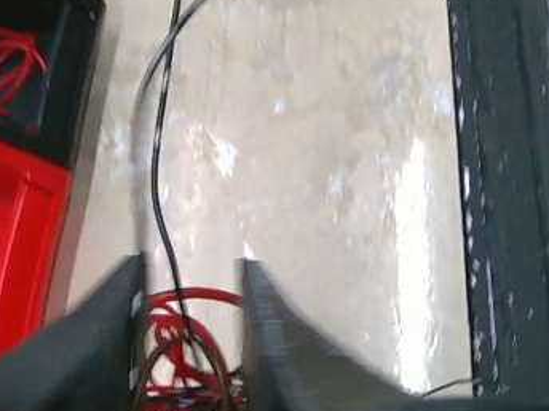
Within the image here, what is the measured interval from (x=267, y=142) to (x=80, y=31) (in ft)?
0.442

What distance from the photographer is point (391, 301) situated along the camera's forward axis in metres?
0.352

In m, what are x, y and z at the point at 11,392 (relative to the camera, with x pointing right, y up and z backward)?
(-0.031, -0.022, -0.072)

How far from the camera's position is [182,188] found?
375mm

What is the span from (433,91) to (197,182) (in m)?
0.159

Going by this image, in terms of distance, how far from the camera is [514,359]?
338 mm

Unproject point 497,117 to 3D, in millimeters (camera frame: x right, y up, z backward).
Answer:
(134, 54, -384)

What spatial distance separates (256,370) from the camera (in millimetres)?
85

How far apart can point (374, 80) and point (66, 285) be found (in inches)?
8.96

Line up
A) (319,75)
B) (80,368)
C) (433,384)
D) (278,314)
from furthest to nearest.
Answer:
(319,75)
(433,384)
(278,314)
(80,368)

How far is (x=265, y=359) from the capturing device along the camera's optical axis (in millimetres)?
90

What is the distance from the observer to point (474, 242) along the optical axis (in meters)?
0.360

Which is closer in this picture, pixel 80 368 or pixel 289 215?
pixel 80 368

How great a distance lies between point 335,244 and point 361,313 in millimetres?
41

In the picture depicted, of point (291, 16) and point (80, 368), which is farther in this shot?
point (291, 16)

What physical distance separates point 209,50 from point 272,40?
4.2cm

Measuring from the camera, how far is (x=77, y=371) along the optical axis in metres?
0.081

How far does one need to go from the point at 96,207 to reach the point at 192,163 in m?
0.064

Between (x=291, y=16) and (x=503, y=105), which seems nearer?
(x=503, y=105)

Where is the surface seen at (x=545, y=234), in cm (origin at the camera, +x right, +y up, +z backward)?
(15.0, -1.6, -36.0)

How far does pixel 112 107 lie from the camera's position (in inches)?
15.52

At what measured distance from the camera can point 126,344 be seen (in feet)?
0.305

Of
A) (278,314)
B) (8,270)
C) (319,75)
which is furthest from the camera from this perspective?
(319,75)
